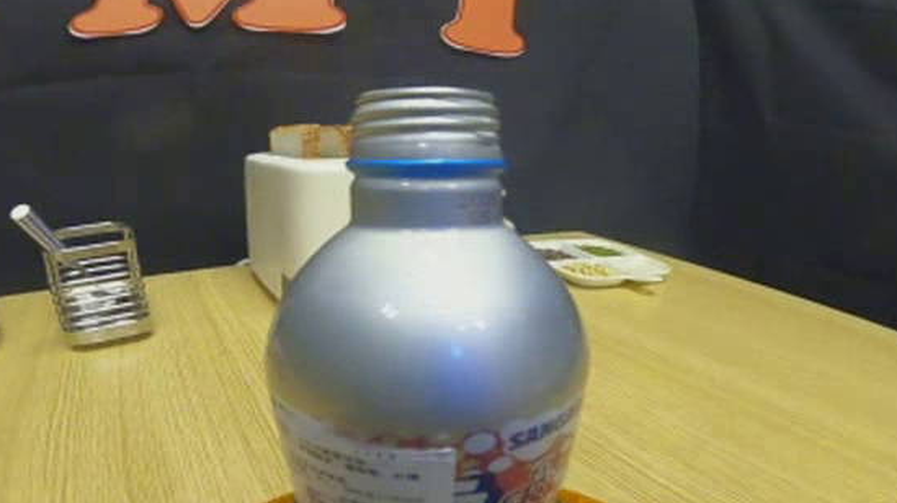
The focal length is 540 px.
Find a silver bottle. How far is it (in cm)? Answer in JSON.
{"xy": [423, 340], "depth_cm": 8.3}
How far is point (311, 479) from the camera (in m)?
0.10
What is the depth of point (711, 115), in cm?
71.3
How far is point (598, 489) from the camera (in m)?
0.20
